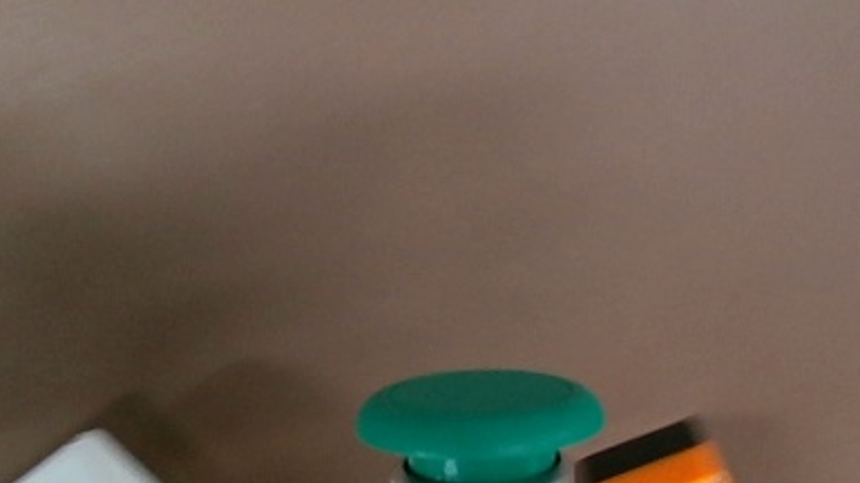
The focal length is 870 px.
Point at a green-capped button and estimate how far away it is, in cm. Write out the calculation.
Pixel: (474, 432)
Endpoints: (358, 432), (595, 432)
Apparent span = 595 - 358 = 237 px
Real span ≈ 3.5 cm
Depth = focal length * real span / apparent span = 870 * 3.5 / 237 = 12.8 cm
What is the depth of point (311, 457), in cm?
48.7
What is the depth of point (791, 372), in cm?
48.4
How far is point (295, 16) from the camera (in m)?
0.405
